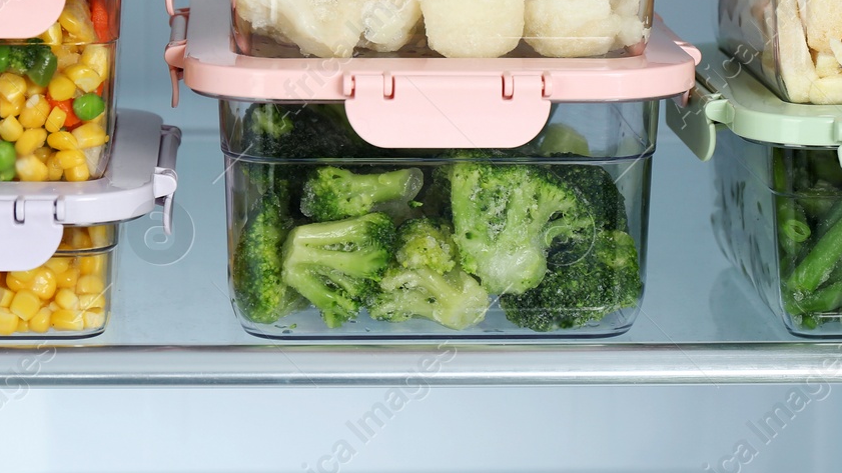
Between the pink plastic lid at (426, 83) and pixel (395, 279), the distance is 78 millimeters.
The distance between the camera and pixel (252, 408) comes out to 1092 millimeters.
The distance between the lens and the pink plastic lid at (426, 83) is 812 millimeters.
Relative to the camera, pixel (395, 279) sits at a depth of 837 millimeters.
In camera coordinates, pixel (259, 360) has a depth of 829 millimeters.
